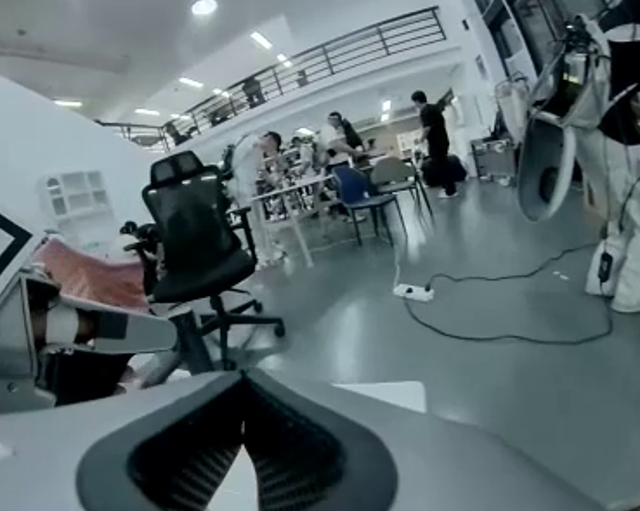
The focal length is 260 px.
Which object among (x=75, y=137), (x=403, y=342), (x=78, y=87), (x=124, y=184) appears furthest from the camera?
(x=78, y=87)

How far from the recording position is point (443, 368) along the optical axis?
99.9cm

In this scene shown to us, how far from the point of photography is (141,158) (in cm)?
394.5

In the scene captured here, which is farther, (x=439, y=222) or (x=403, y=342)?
(x=439, y=222)

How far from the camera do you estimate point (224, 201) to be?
155.9cm

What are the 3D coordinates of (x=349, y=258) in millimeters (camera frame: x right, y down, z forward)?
(263, 31, 2391)

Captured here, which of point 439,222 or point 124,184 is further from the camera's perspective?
point 124,184

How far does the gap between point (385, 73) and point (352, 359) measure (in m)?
5.62

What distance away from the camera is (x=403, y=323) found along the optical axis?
1339 millimetres

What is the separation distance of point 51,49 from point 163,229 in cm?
669.4

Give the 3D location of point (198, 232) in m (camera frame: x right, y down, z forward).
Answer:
(-0.725, -0.135, 1.458)

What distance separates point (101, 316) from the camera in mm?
133

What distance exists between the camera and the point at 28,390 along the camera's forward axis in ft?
0.28

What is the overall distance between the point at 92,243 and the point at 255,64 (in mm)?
6360

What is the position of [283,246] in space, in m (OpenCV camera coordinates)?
(-0.458, -0.111, 3.341)

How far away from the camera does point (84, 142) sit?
2.72 metres

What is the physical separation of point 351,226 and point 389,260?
152.9 centimetres

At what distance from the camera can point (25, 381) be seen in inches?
3.31

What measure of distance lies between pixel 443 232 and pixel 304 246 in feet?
4.24

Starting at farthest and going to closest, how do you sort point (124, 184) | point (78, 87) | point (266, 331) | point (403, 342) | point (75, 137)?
point (78, 87), point (124, 184), point (75, 137), point (266, 331), point (403, 342)

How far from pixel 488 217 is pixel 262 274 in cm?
229.7

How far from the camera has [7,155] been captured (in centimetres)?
156.0

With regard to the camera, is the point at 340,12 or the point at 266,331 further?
the point at 340,12
